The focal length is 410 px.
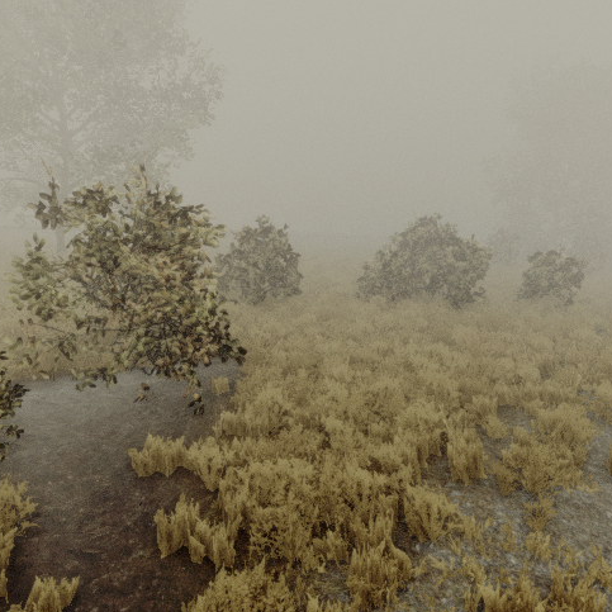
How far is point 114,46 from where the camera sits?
47.6 ft

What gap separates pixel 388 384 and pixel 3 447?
18.4ft

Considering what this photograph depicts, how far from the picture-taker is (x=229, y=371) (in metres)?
8.62

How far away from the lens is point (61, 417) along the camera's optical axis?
6.45 m

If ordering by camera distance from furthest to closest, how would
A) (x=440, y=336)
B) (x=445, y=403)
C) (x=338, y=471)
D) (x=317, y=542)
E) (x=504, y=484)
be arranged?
(x=440, y=336) → (x=445, y=403) → (x=504, y=484) → (x=338, y=471) → (x=317, y=542)

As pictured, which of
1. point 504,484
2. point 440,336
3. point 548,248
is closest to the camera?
point 504,484

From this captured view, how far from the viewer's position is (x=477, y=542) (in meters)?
4.27

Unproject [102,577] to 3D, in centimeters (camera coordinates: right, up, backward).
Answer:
(-183, -241, -385)

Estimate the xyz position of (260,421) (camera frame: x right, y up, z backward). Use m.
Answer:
(-0.67, -1.67, -6.12)

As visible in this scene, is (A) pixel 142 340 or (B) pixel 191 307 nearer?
(A) pixel 142 340

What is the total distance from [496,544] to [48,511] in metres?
4.68

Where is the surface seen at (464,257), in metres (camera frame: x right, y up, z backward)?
(6.03, 1.88, -15.33)

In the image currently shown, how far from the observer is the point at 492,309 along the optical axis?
1323 centimetres

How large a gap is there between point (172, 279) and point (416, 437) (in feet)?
14.1

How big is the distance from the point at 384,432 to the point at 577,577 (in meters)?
2.63

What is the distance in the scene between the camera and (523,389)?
776 centimetres

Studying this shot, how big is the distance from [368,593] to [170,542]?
1906 mm

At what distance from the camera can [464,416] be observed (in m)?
6.96

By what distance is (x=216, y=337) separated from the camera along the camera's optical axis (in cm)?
650

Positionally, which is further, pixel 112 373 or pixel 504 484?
pixel 112 373

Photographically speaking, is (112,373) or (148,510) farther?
(112,373)

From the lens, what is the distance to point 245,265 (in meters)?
12.4
